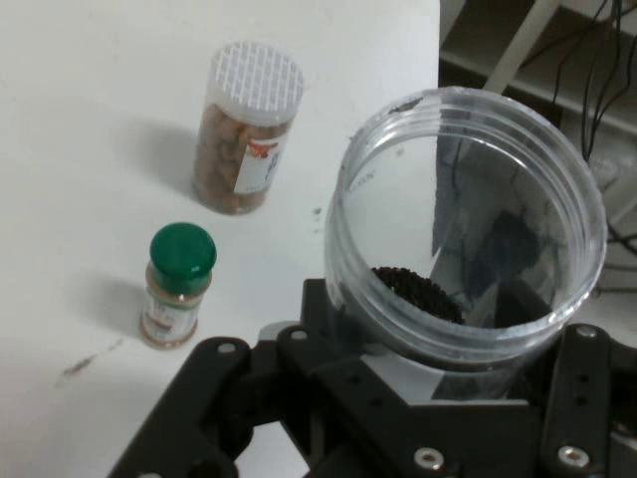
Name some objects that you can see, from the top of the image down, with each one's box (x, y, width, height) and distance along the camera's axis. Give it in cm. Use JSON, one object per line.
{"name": "plastic jar of nuts", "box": [194, 42, 110, 172], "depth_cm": 38.8}
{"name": "spice bottle green cap", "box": [150, 223, 67, 72], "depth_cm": 32.8}

